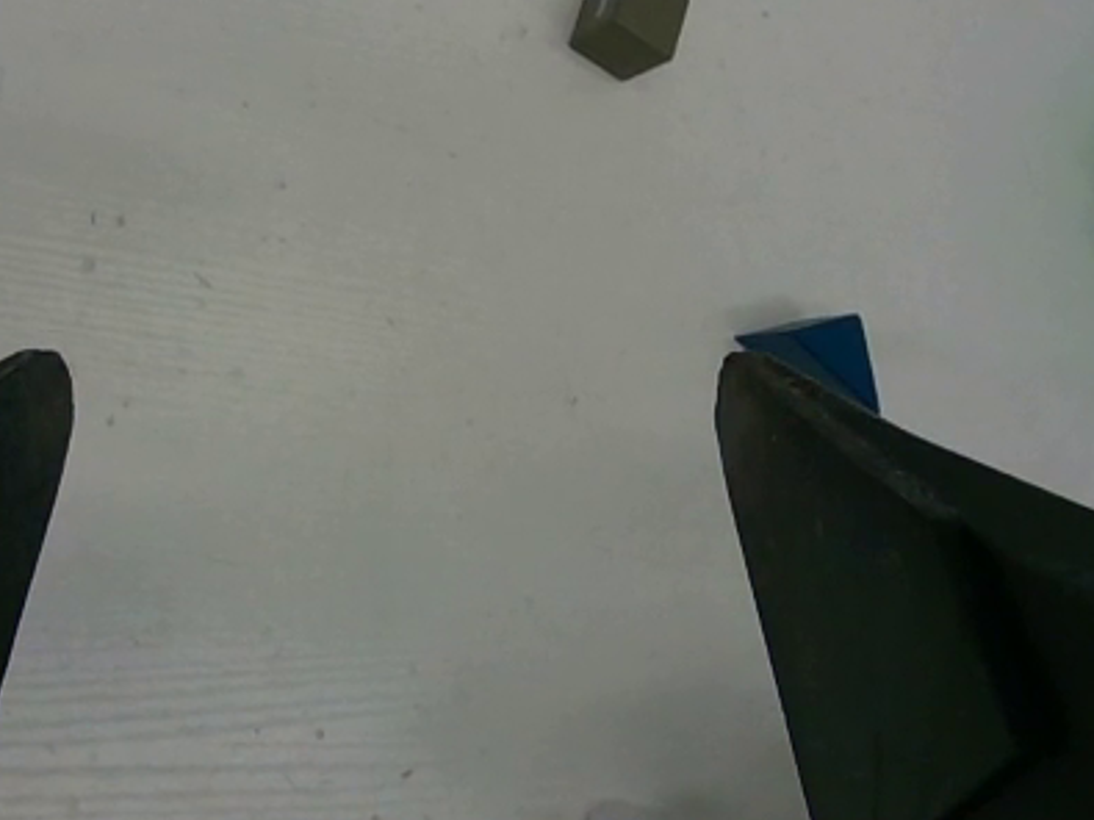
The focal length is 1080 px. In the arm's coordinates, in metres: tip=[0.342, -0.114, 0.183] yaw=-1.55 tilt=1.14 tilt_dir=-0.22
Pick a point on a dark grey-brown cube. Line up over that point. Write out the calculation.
Dark grey-brown cube: at (630, 18)
Spot straight below the gripper: (106, 474)
Gap right in the picture ≈ 0.167 m
Gap up in the picture ≈ 0.165 m
Picture right, in the arm's axes = (cos(yaw), sin(yaw)) = (cos(-1.55), sin(-1.55)) = (0.021, -1.000)
Picture up, in the arm's axes = (-sin(yaw), cos(yaw)) = (1.000, 0.021)
Move = gap right × picture right + gap up × picture up = 0.167 × (0.021, -1.000) + 0.165 × (1.000, 0.021) = (0.169, -0.164) m
New position = tip + move = (0.342, -0.114) + (0.169, -0.164) = (0.511, -0.278) m
Length of the move = √(0.169² + (-0.164)²) = 0.235 m
Lined up to begin with (within 0.02 m)? 0.235 ≥ 0.02, so no
